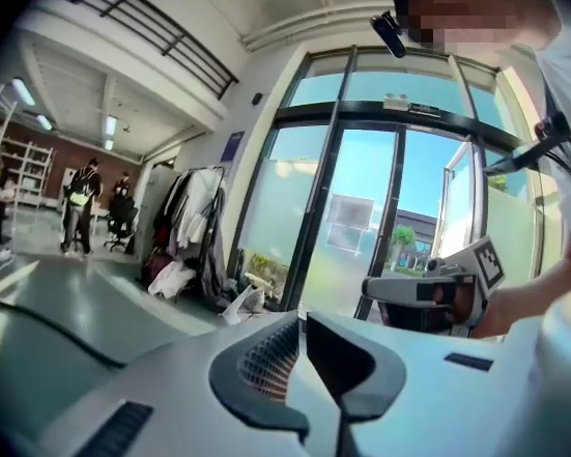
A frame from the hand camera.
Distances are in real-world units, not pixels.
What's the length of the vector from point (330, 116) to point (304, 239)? 5.5 feet.
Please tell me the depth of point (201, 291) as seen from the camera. 5.3 feet.
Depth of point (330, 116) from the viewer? 6.0 feet.
